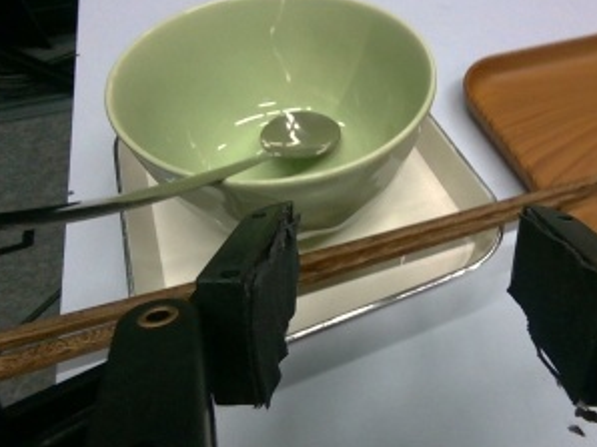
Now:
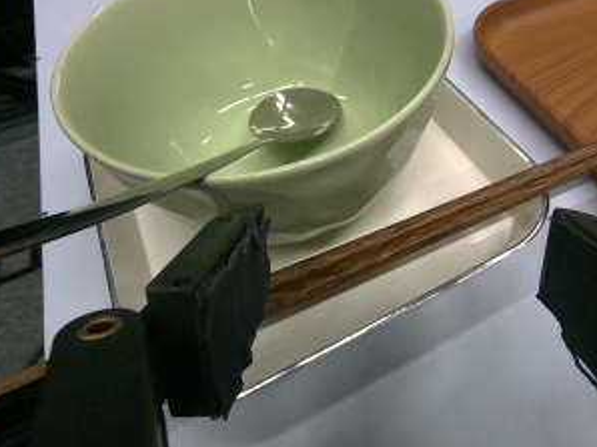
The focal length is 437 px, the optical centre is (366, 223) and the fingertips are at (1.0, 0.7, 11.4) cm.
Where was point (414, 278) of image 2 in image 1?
[380, 283]
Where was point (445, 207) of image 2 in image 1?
[415, 227]
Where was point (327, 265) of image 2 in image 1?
[313, 262]
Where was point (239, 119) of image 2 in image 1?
[252, 132]
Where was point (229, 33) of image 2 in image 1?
[252, 57]
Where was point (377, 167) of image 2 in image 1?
[362, 187]
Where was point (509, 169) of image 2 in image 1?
[476, 202]
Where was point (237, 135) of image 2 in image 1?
[248, 146]
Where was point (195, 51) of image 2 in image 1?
[222, 69]
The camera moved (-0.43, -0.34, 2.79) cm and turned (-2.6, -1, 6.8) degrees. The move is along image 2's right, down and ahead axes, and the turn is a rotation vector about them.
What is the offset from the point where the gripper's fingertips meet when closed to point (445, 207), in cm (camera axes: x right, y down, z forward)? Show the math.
Same point in image 1: (415, 227)
Lens distortion: small
Without the rotation = (415, 227) rotated by (2.6, 1, -6.8) degrees = (422, 201)
Parallax in x = 422 - 445 = -23 px
Pixels from centre = 422 - 366 = 56 px
Depth = (focal length * move right - pixels from centre * move ahead) / parallax = (437 * (-0.43) - 56 * 2.79) / (-23) = (-187.91 - 156.24) / (-23) = -344.15 / (-23) = 15.0 cm
Right of the camera = (x - centre x) * depth / focal length = (445 - 366) * 15.0 / 437 = 2.7 cm
Down from the camera = (y - centre y) * depth / focal length = (207 - 223) * 15.0 / 437 = -0.5 cm
Offset = (right, down, depth) - fingertips = (2.7, -0.5, 15.0) - (1.0, 0.7, 11.4) = (1.7, -1.2, 3.6) cm
Between the fingers? no
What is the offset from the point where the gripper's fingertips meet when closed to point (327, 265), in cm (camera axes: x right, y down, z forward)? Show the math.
Same point in image 1: (313, 262)
Lens distortion: small
Without the rotation = (313, 262) rotated by (2.6, 1, -6.8) degrees = (325, 248)
Parallax in y = 248 - 265 = -17 px
Pixels from centre = 248 - 223 = 25 px
Depth = (focal length * move down - pixels from centre * move ahead) / parallax = (437 * (-0.34) - 25 * 2.79) / (-17) = (-148.58 - 69.75) / (-17) = -218.33 / (-17) = 12.8 cm
Right of the camera = (x - centre x) * depth / focal length = (327 - 366) * 12.8 / 437 = -1.1 cm
Down from the camera = (y - centre y) * depth / focal length = (265 - 223) * 12.8 / 437 = 1.2 cm
Offset = (right, down, depth) - fingertips = (-1.1, 1.2, 12.8) - (1.0, 0.7, 11.4) = (-2.1, 0.5, 1.4) cm
Between the fingers? maybe
